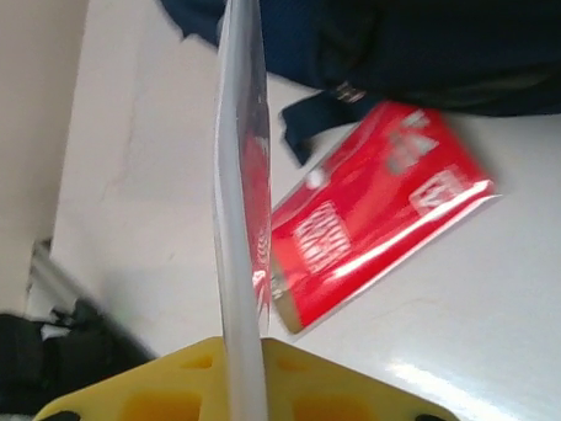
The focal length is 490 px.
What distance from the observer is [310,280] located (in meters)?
0.310

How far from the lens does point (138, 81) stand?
0.519 m

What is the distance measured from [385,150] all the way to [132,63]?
36.9cm

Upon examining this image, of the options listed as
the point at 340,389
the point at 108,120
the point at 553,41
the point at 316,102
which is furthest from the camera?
the point at 108,120

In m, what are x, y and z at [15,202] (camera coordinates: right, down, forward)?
(-0.402, -0.011, 0.700)

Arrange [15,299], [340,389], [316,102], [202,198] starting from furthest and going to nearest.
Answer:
[15,299] > [202,198] > [316,102] > [340,389]

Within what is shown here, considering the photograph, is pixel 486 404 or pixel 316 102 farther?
pixel 316 102

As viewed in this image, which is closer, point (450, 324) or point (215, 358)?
point (215, 358)

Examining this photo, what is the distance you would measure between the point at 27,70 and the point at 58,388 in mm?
463

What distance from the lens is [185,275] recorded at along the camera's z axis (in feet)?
1.399

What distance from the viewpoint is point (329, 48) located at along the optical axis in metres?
0.252

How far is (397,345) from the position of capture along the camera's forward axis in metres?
0.273

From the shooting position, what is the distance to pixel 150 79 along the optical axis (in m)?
0.497

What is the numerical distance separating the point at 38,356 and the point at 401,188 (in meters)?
0.364

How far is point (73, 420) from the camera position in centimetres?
6.2

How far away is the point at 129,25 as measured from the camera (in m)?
0.545

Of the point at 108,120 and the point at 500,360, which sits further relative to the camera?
the point at 108,120

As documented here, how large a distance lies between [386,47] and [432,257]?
0.111 metres

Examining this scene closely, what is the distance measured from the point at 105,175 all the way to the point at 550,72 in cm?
48.9

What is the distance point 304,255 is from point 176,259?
6.55 inches

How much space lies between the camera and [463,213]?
0.246 m

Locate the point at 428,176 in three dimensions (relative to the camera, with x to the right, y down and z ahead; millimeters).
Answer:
(76, -18, 256)

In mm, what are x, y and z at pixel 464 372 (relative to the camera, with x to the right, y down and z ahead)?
(89, 79, 246)
